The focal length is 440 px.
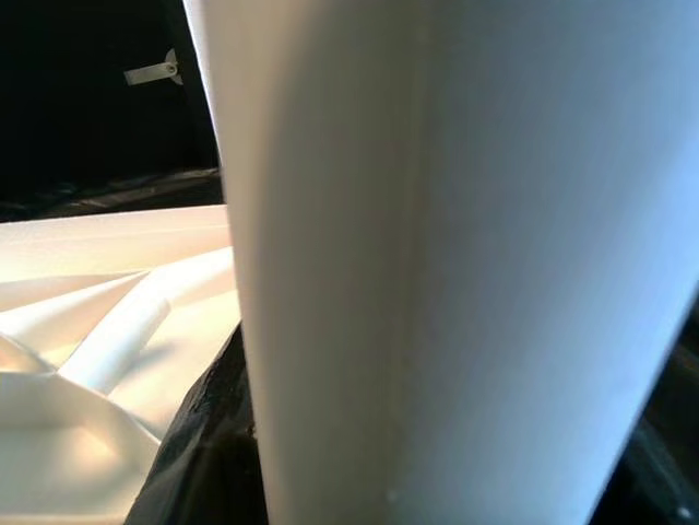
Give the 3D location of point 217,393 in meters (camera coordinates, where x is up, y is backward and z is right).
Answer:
(-0.020, -0.066, -0.020)

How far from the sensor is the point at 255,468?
2.45 inches

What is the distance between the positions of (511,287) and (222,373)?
0.046 meters

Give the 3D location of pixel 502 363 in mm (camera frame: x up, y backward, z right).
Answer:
(-12, -50, 17)

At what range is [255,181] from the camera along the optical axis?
4.9 centimetres

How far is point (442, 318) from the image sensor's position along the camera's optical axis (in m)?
0.048

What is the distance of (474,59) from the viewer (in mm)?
38

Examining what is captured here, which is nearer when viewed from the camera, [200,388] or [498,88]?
[498,88]

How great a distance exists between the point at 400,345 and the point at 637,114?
33 millimetres

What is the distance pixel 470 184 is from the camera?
42 millimetres

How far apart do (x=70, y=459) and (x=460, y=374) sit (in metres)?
0.205

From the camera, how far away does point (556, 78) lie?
1.54 inches

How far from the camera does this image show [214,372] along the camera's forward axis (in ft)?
0.230

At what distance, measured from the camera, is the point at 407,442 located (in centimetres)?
5.5

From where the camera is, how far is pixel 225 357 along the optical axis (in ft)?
0.237

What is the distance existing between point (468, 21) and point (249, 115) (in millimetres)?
23

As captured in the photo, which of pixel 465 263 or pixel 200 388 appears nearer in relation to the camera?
pixel 465 263

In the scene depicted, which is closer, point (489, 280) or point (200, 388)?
point (489, 280)

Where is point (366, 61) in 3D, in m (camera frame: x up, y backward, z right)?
(0.017, -0.039, 0.001)
